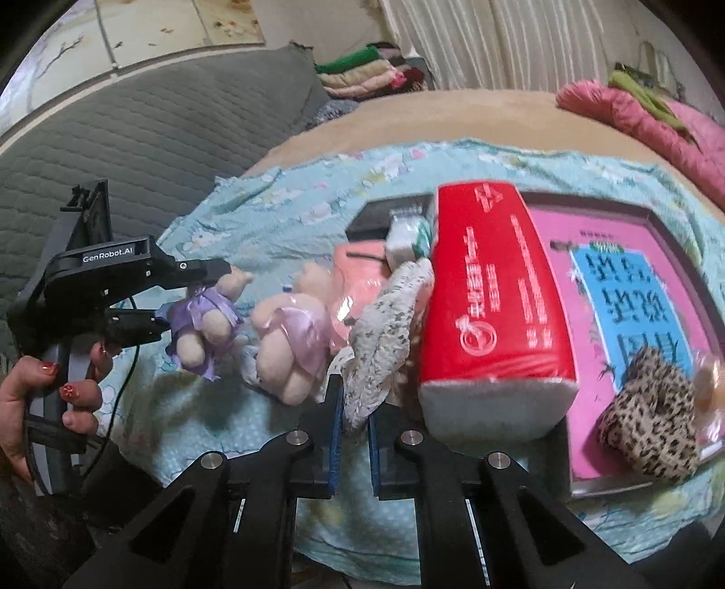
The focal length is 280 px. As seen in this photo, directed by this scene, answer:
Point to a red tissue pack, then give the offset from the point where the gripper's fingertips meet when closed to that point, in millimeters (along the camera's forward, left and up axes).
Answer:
(490, 290), offset (-5, -62, 46)

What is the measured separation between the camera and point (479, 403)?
4.25 inches

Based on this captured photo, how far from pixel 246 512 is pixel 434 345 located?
3.80 inches

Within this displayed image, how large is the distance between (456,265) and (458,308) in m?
0.031

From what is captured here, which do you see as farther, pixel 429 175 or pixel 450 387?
pixel 429 175

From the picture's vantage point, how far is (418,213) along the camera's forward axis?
22.8 centimetres

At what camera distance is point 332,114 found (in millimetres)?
1121

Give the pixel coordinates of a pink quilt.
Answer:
(657, 127)

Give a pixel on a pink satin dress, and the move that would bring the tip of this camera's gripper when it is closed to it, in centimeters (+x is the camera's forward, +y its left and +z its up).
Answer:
(290, 335), offset (3.4, 4.1, 2.1)

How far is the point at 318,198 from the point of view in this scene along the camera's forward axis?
46.8cm

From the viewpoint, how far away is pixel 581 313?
0.575ft

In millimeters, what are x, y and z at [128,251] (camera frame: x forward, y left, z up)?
(118, 132, 34)

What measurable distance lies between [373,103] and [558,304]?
1644 millimetres

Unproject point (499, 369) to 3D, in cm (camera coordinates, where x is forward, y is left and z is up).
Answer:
(9.8, -5.5, -2.3)

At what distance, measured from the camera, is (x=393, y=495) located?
65 mm

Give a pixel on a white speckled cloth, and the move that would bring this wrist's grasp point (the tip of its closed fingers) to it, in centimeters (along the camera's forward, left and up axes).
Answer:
[385, 326], offset (-1.7, -1.0, 3.0)

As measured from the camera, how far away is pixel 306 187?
52.4 centimetres

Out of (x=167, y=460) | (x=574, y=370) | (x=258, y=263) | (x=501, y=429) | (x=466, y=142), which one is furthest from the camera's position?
(x=466, y=142)

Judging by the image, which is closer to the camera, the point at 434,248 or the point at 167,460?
the point at 434,248

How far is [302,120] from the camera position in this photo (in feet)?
3.776

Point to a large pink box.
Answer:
[635, 290]

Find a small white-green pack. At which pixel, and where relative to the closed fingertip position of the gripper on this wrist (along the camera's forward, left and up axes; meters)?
(403, 236), offset (0.056, -0.030, 0.087)

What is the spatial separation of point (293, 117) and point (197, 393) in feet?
4.410
